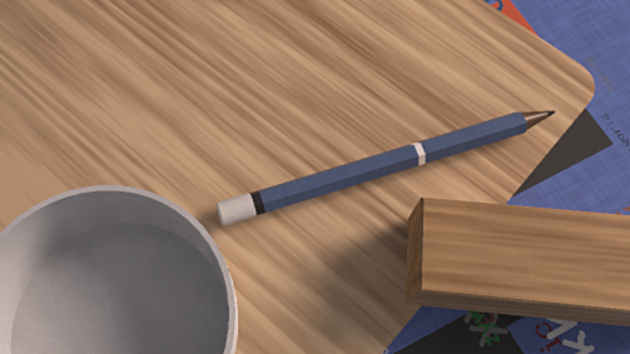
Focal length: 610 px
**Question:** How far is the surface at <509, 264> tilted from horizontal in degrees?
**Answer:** approx. 0°

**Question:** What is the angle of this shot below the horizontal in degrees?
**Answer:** approx. 69°

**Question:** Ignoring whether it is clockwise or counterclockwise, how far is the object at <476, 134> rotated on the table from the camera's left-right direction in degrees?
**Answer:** approx. 19°

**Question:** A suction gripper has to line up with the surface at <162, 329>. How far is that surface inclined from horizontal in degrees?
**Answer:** approx. 0°

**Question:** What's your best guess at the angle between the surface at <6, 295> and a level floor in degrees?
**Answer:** approx. 82°

